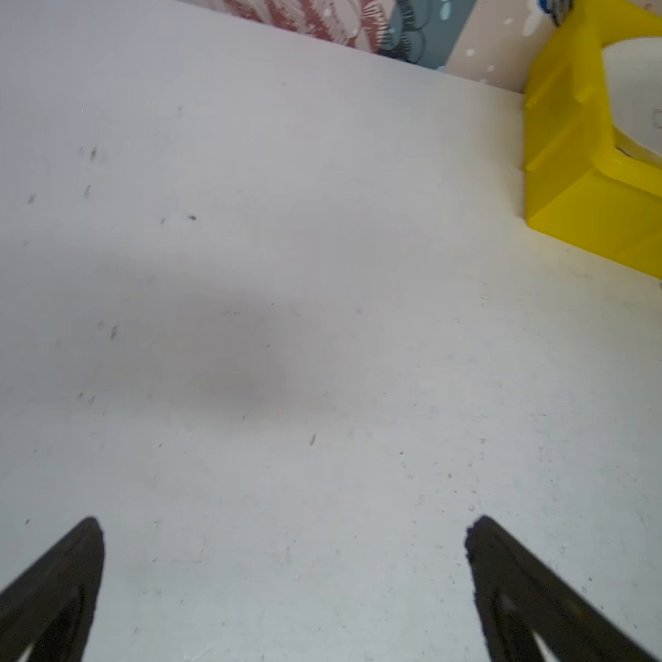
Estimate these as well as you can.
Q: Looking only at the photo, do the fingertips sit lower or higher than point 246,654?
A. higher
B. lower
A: A
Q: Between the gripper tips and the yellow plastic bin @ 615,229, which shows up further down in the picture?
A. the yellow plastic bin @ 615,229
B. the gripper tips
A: B
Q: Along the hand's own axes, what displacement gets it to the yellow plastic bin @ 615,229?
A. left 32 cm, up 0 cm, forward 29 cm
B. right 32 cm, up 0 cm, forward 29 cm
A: B
